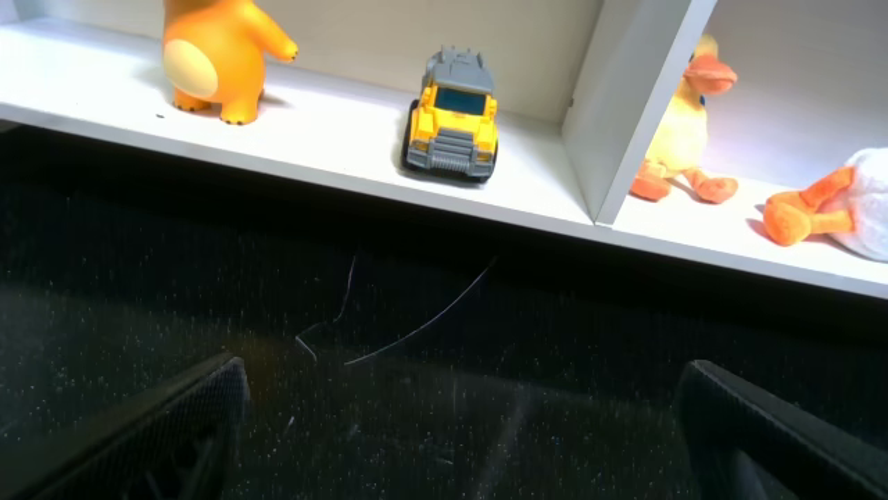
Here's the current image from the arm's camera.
Compared with the fingertips, the plush duck seen at (676, 147) sits off to the side by 172 mm right.
The gap from the gripper tips to the probable toy seen at (219, 32) is around 293 mm.
The approach depth from the fingertips to the plush duck seen at (676, 147) is about 292 mm.
To be level with the yellow truck, the gripper must still advance 216 mm.
In the wrist camera frame, the gripper points at the yellow truck by going up.
